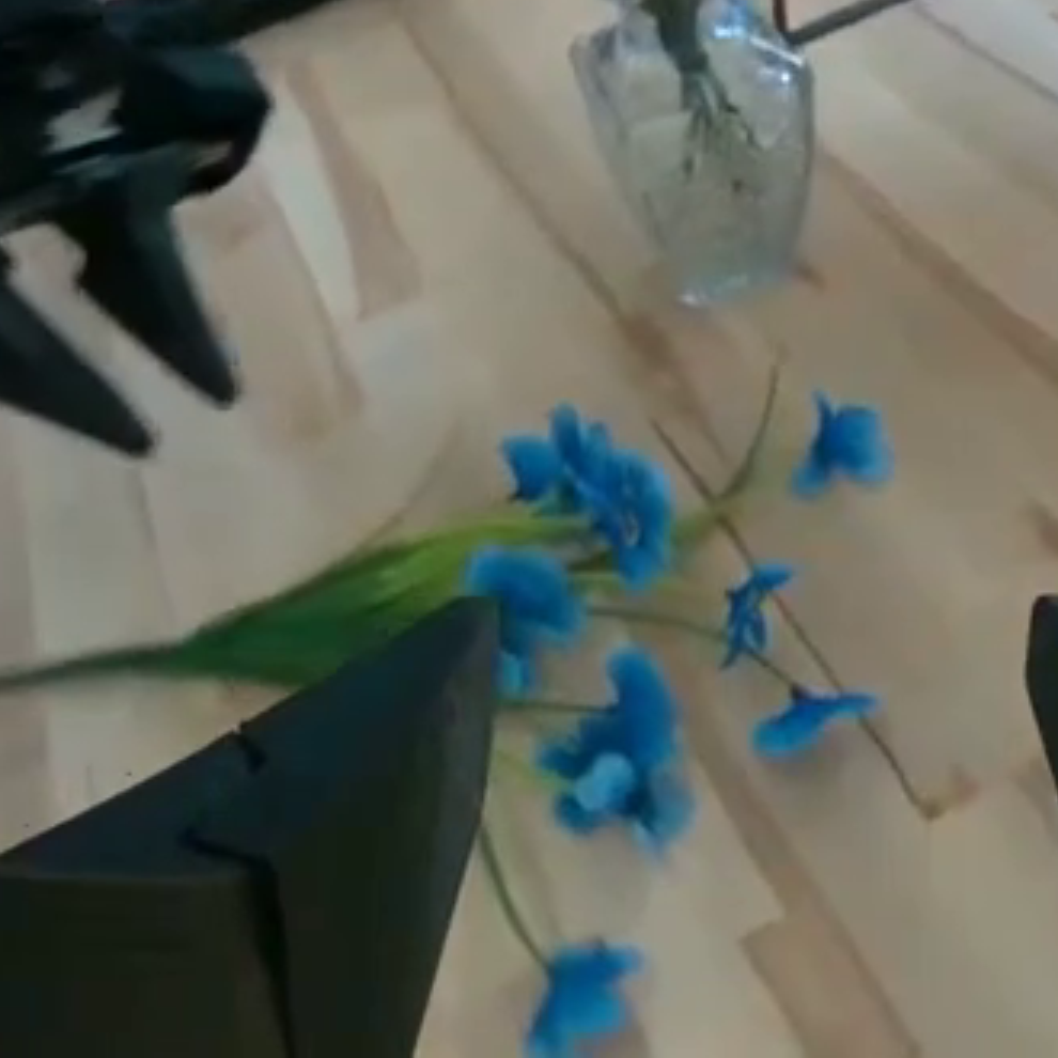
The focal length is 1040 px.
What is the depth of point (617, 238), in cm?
43.1
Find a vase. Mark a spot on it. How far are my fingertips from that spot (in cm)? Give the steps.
Where the fingertips would meet: pixel (788, 651), depth ≈ 10.9 cm
Vase: pixel (690, 75), depth ≈ 32.4 cm
Ahead = object depth − fingertip depth = 32.4 − 10.9 = 21.5 cm
Right of the fingertips ≈ -0.9 cm
Down from the fingertips ≈ -14.3 cm
Distance = √(ahead² + right² + down²) = √(21.5² + (-0.9)² + (-14.3)²) = 25.8 cm
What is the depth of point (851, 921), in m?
0.258
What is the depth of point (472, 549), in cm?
32.5
